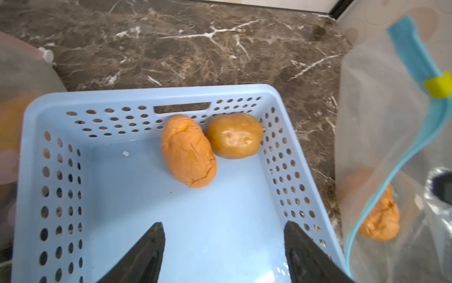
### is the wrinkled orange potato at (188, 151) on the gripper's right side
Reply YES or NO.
NO

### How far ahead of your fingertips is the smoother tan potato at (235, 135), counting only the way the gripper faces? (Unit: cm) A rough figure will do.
13 centimeters forward.

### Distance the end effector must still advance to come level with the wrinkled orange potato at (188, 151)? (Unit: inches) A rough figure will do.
Looks like 4 inches.

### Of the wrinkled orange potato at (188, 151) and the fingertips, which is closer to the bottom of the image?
The fingertips are closer to the bottom edge than the wrinkled orange potato at (188, 151).

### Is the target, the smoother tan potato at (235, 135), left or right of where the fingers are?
Right, no doubt.

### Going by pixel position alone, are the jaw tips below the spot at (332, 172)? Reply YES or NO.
YES.

